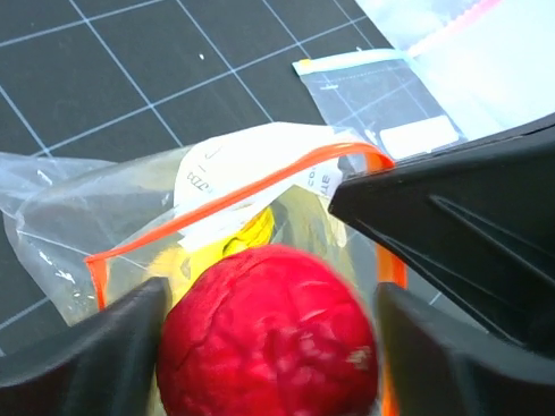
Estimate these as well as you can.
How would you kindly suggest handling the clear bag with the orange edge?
Please lift it gently by its edge, keeping it upright so that nothing inside falls out.
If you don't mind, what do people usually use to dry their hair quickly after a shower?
A hair dryer
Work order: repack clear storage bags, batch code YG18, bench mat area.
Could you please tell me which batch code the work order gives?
The work order gives batch code YG18.
Test item: indicate whether the zip-top bag at (55, 213) is located left or right of the gripper.
left
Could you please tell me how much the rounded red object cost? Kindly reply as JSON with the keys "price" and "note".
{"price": null, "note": "I'm sorry, the price can't be told from the photo."}
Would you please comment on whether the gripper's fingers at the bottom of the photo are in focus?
No, the fingers at the bottom look quite blurred.
